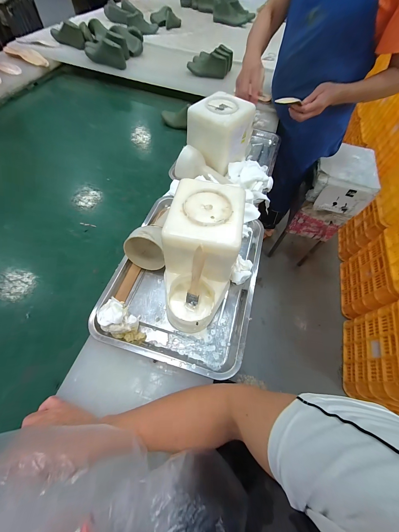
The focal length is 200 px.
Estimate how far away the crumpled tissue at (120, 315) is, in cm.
36.6
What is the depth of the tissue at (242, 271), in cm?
45.0
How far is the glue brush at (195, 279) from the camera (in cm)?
34.0
